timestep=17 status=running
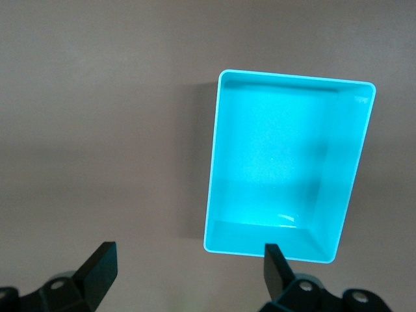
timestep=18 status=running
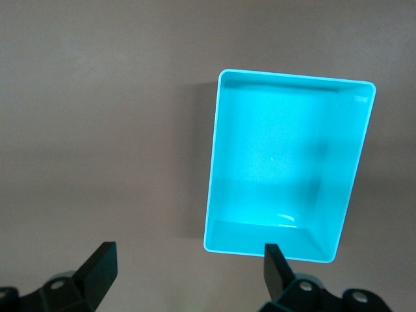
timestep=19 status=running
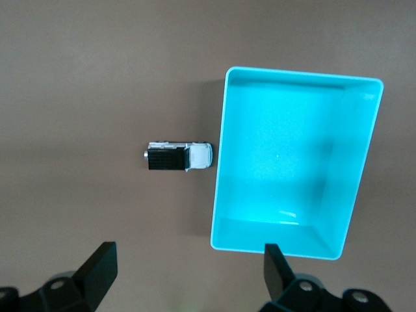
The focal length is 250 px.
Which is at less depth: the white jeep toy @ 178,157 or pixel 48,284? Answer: Pixel 48,284, I think.
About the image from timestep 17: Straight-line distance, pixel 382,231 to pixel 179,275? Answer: About 42.3 centimetres.
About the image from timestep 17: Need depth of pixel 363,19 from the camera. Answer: Its depth is about 39.8 centimetres.
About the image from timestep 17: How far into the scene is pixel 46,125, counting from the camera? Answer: I'd estimate 46.1 centimetres.
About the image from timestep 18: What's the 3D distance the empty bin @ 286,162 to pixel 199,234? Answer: approx 22.3 centimetres
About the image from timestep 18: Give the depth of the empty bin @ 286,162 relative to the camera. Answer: Approximately 47.3 centimetres.
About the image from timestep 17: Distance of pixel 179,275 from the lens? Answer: Close to 53.7 centimetres.
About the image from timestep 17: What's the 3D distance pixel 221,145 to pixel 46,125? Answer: Looks like 32.5 centimetres.
